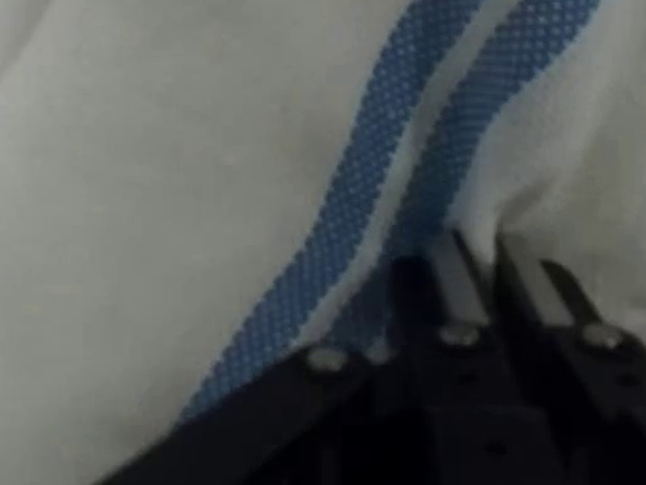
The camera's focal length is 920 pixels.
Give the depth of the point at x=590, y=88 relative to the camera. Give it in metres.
Approximately 0.164 m.
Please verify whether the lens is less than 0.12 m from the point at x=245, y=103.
no
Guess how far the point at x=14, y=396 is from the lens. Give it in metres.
That's 0.168 m.
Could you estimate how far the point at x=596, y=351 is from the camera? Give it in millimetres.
I'd say 129 mm.
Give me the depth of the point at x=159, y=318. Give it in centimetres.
Approximately 16.9 cm.
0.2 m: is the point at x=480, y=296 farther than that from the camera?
no
